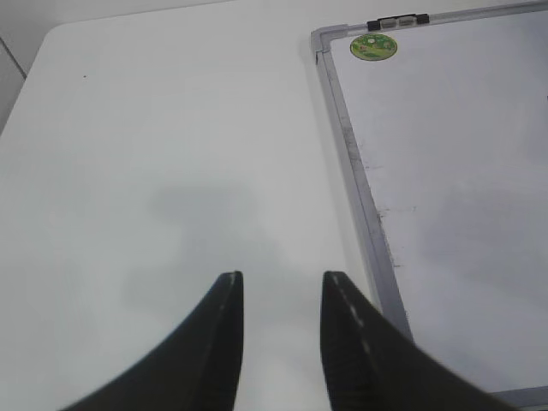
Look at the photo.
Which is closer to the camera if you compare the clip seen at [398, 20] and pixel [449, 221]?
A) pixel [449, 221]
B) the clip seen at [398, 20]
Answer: A
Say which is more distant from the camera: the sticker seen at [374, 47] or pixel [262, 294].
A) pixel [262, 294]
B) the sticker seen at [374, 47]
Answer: B
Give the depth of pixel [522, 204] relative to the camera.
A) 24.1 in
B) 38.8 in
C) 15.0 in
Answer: C
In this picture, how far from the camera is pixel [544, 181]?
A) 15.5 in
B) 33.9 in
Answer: A
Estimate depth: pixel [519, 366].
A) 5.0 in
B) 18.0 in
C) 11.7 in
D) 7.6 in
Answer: C
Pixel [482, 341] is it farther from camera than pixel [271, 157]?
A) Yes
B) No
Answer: B
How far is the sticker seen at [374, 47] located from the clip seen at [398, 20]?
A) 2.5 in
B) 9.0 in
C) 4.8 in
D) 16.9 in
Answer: A
